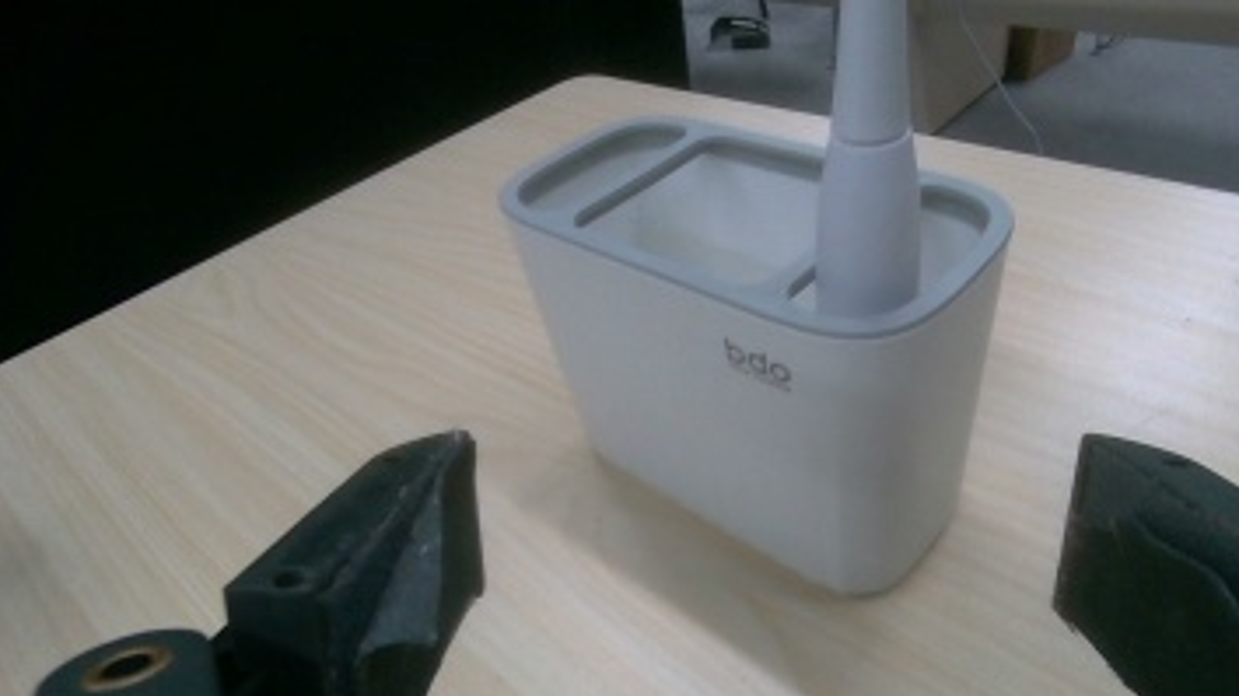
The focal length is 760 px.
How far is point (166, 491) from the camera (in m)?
0.329
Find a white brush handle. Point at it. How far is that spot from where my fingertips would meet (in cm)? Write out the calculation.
Where the fingertips would meet: pixel (758, 463), depth ≈ 11.2 cm
White brush handle: pixel (869, 166), depth ≈ 15.0 cm
Ahead = object depth - fingertip depth = 15.0 - 11.2 = 3.8 cm
Right of the fingertips ≈ 2.5 cm
Down from the fingertips ≈ -5.7 cm
Total distance = √(ahead² + right² + down²) = √(3.8² + 2.5² + (-5.7)²) = 7.3 cm
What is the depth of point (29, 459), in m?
0.359
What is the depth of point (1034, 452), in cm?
27.8
